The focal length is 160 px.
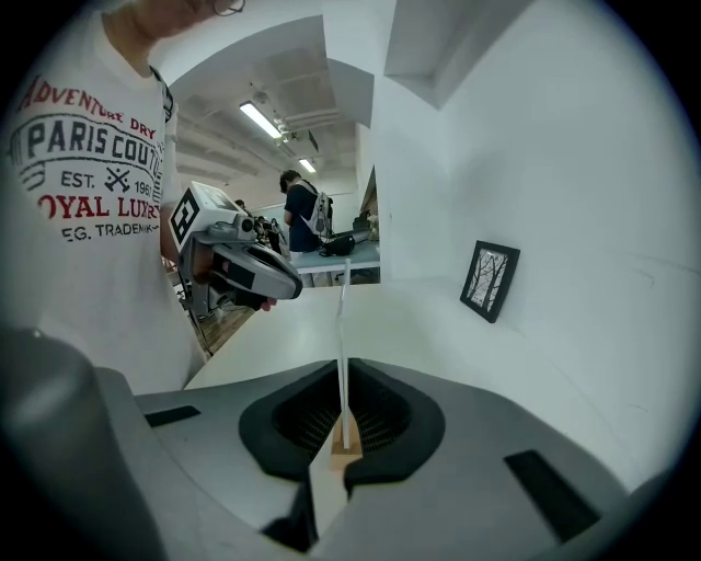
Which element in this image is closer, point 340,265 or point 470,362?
point 470,362

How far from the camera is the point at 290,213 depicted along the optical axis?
1353 millimetres

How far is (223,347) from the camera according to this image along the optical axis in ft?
0.966

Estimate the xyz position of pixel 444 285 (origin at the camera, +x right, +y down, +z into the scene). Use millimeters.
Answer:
(287, 21, 457)

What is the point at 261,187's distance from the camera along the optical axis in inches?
156.97

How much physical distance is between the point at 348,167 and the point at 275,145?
212.8cm

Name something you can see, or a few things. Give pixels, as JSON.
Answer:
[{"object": "card", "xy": [340, 330]}, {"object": "small wooden holder", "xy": [345, 447]}]

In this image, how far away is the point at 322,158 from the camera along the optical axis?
409.4 cm

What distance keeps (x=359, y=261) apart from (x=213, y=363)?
0.889m

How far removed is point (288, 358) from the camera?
0.267 m

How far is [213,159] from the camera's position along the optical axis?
257.2cm

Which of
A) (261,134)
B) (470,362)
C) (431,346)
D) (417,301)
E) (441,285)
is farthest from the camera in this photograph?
(261,134)

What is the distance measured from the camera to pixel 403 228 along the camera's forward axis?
489 mm

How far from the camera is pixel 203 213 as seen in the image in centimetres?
13.9

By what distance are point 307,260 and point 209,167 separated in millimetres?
4052

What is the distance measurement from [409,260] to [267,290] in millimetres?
459

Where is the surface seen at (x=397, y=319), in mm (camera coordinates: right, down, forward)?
(105, 89, 346)

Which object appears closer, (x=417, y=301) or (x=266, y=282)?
(x=266, y=282)
